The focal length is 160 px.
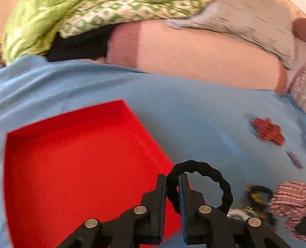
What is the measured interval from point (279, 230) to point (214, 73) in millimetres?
524

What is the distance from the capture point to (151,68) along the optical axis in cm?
50.9

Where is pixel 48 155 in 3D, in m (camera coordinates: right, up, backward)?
(-0.169, -0.045, -0.212)

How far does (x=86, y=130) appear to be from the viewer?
0.870 feet

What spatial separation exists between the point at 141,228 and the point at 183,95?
380mm

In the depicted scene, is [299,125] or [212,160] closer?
[212,160]

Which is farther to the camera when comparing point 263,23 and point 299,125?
point 263,23

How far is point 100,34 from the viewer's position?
466 millimetres

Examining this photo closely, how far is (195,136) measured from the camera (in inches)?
11.83

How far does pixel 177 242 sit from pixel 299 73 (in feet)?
2.907

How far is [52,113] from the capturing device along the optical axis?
0.287 meters

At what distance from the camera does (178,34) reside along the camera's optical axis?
1.530ft

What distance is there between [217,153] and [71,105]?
316 mm

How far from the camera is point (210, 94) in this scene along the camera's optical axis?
44.5 cm

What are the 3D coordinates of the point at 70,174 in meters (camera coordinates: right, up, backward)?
(-0.119, -0.069, -0.197)

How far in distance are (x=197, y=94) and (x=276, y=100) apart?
414 millimetres

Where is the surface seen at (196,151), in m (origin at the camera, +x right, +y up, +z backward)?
(0.076, -0.048, -0.271)

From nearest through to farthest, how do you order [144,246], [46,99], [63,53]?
[144,246] < [46,99] < [63,53]

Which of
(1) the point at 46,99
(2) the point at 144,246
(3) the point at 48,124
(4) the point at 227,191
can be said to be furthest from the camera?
(1) the point at 46,99

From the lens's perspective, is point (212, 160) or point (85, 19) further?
point (85, 19)

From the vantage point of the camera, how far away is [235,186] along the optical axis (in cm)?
22.2

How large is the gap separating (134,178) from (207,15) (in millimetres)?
536

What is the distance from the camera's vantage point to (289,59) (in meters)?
0.527
